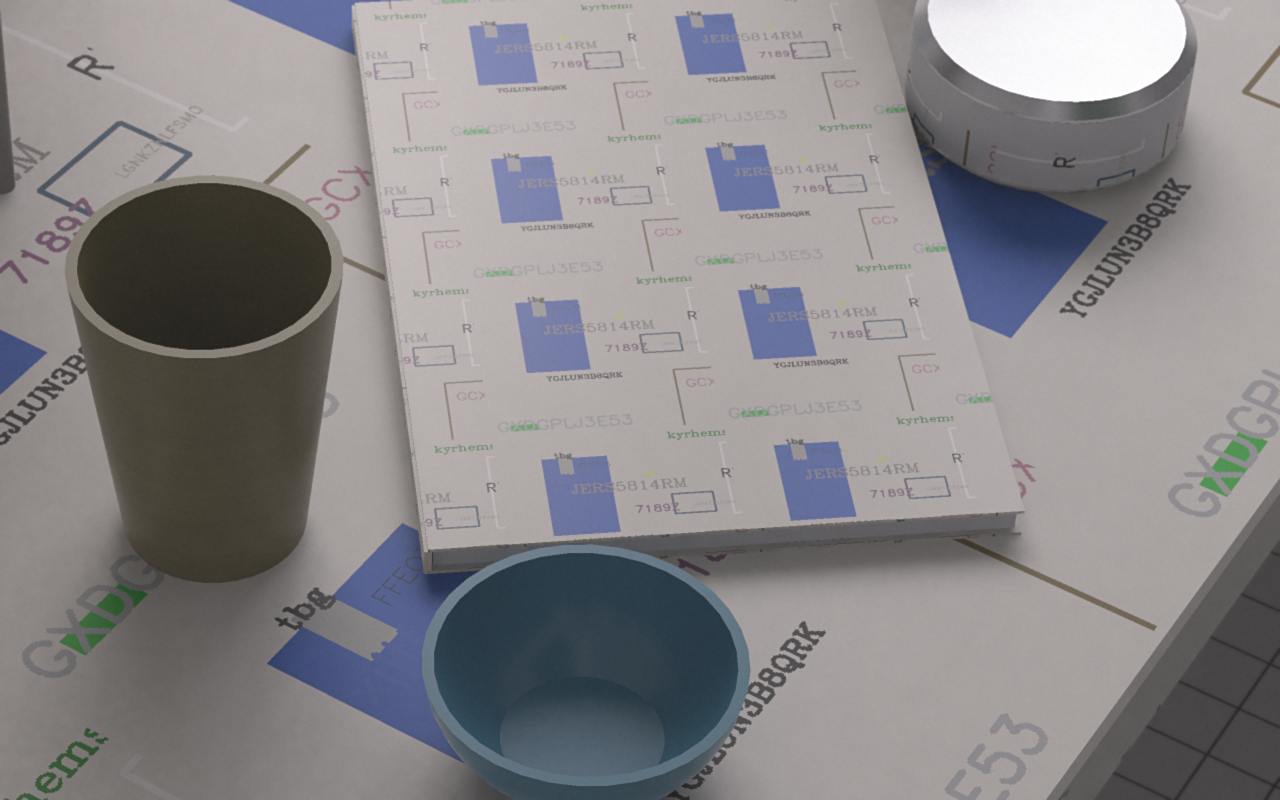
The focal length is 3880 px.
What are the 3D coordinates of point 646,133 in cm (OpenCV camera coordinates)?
(0.2, -7.9, 114.7)

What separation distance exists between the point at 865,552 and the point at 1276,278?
0.561ft

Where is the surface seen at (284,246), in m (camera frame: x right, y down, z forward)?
(-0.092, -0.040, 1.002)

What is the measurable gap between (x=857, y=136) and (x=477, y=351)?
148mm

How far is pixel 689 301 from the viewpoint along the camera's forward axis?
43.06 inches

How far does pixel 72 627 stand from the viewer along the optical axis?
100.4 centimetres

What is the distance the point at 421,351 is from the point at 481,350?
17mm

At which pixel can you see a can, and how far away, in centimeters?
(1051, 87), 113.0 centimeters

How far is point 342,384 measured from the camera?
107.6cm

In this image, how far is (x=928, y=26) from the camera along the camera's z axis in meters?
1.149

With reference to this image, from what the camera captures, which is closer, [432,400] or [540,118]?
[432,400]

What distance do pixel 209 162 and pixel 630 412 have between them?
0.547 ft

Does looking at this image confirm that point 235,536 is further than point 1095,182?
No

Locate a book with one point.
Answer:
[668,282]

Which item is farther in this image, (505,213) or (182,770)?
(505,213)

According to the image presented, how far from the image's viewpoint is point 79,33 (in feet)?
3.887

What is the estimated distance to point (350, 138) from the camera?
1.154 metres

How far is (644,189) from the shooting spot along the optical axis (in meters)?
1.129

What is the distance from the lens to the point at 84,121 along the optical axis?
1.154m
